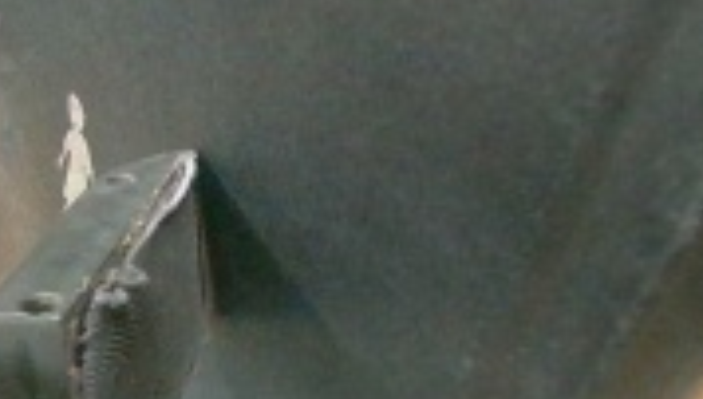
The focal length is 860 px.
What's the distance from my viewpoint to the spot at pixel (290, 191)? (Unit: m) 0.082 meters
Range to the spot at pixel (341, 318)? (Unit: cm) 8.0 centimeters
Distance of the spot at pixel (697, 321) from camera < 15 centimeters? yes
